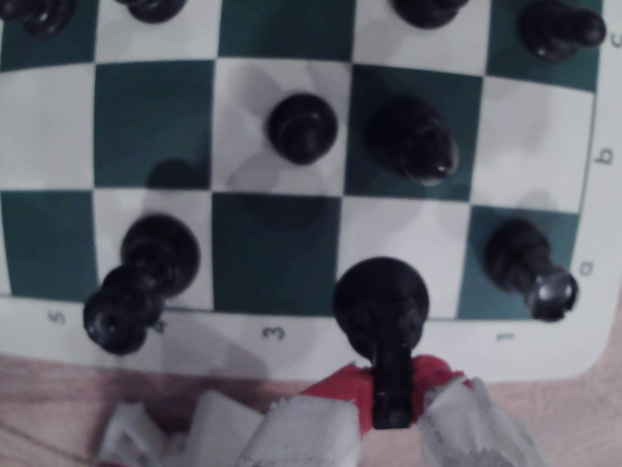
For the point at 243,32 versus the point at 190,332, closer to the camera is the point at 243,32.
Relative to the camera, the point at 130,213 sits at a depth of 16.2 cm.
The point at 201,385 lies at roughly 18.1 cm from the camera.
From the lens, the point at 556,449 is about 19.2 cm away.
